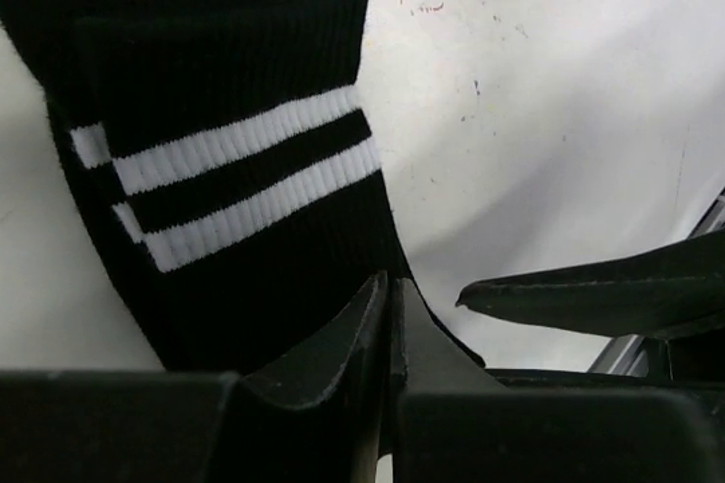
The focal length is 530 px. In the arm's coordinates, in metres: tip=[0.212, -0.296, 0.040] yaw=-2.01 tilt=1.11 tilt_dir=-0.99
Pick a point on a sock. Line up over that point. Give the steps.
Sock: pixel (239, 134)
Where the gripper would land: (349, 282)
Error right in the picture: about -0.039 m
Error up in the picture: about 0.040 m
Picture right, in the arm's axes = (cos(yaw), sin(yaw)) = (cos(-2.01), sin(-2.01)) = (-0.425, -0.905)
Picture up, in the arm's axes = (-sin(yaw), cos(yaw)) = (0.905, -0.425)
Move = error right * picture right + error up * picture up = -0.039 * (-0.425, -0.905) + 0.040 * (0.905, -0.425) = (0.053, 0.018) m
Target = tip + move = (0.212, -0.296) + (0.053, 0.018) = (0.265, -0.278) m
Length of the move = sqrt(0.053^2 + 0.018^2) = 0.056 m
Lined up before the move (within 0.02 m)? 0.056 >= 0.02, so no
